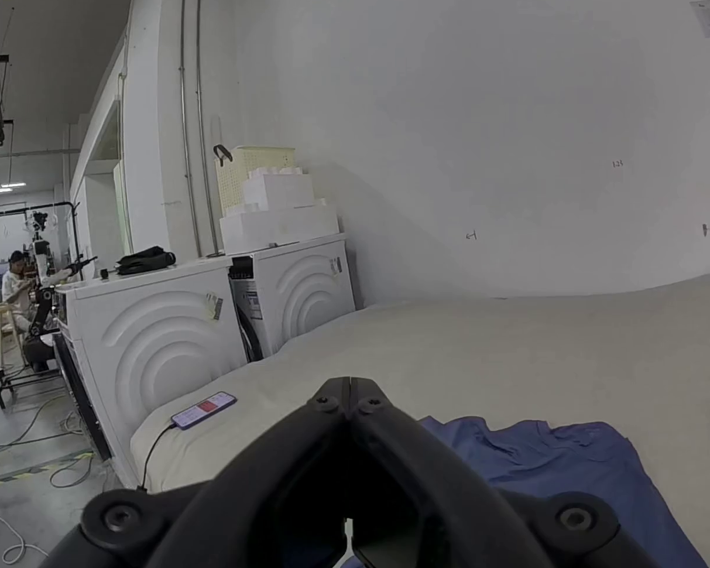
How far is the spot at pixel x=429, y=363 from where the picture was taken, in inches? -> 32.1 in
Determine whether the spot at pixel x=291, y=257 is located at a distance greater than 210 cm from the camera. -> no
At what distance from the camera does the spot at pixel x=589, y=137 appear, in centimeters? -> 94.9 cm
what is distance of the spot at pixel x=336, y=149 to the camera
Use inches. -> 65.0 in
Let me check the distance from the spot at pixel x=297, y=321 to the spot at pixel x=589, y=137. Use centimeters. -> 135.2 cm
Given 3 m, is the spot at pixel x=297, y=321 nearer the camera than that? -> yes
